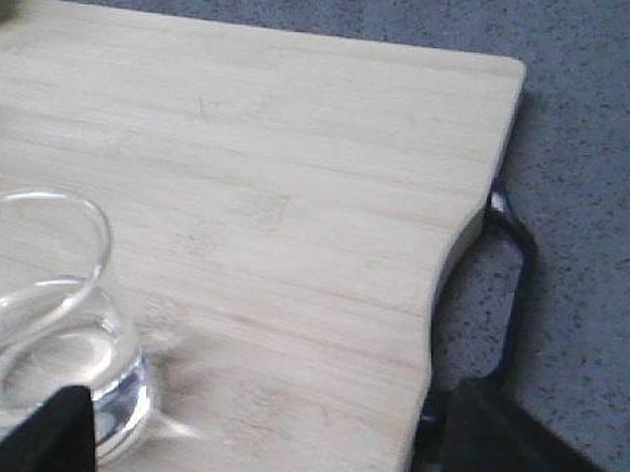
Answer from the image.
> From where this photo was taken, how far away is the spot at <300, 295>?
8.8 in
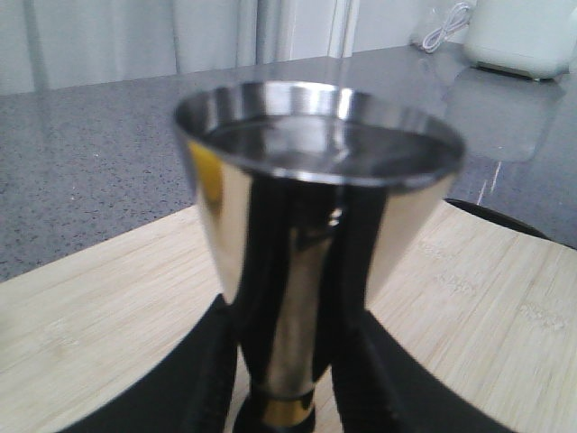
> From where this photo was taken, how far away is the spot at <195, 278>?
8.4 in
